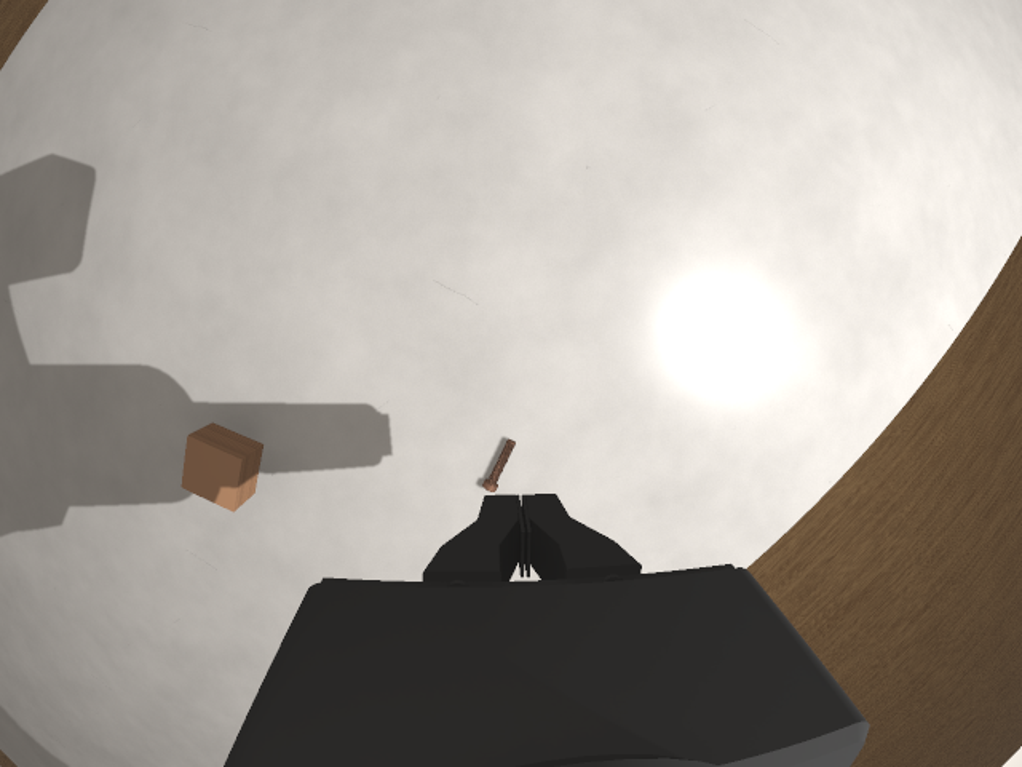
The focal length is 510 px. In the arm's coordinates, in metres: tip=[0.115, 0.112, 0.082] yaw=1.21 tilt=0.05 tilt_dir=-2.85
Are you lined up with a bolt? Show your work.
Bolt: pixel (499, 467)
Going straight down, the gripper lands at: (513, 429)
Offset right in the picture ≈ -0.008 m
Offset up in the picture ≈ -0.018 m
Picture right, in the arm's axes = (cos(yaw), sin(yaw)) = (cos(1.21), sin(1.21)) = (0.353, 0.936)
Picture up, in the arm's axes = (-sin(yaw), cos(yaw)) = (-0.936, 0.353)
Move = offset right × picture right + offset up × picture up = -0.008 × (0.353, 0.936) + (-0.018) × (-0.936, 0.353) = (0.014, -0.014) m
Target = tip + move = (0.115, 0.112) + (0.014, -0.014) = (0.129, 0.098) m
Distance to move = √(0.014² + (-0.014)²) = 0.01980 m
Lined up (within 0.02 m)? 0.01980 < 0.02, so yes
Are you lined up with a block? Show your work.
Block: pixel (221, 465)
Going straight down, the gripper lands at: (513, 429)
Offset right in the picture ≈ -0.152 m
Offset up in the picture ≈ -0.014 m
Picture right, in the arm's axes = (cos(yaw), sin(yaw)) = (cos(1.21), sin(1.21)) = (0.353, 0.936)
Picture up, in the arm's axes = (-sin(yaw), cos(yaw)) = (-0.936, 0.353)
Move = offset right × picture right + offset up × picture up = -0.152 × (0.353, 0.936) + (-0.014) × (-0.936, 0.353) = (-0.041, -0.147) m
Target = tip + move = (0.115, 0.112) + (-0.041, -0.147) = (0.074, -0.035) m
Distance to move = √((-0.041)² + (-0.147)²) = 0.153 m
Lined up (within 0.02 m)? 0.153 ≥ 0.02, so no
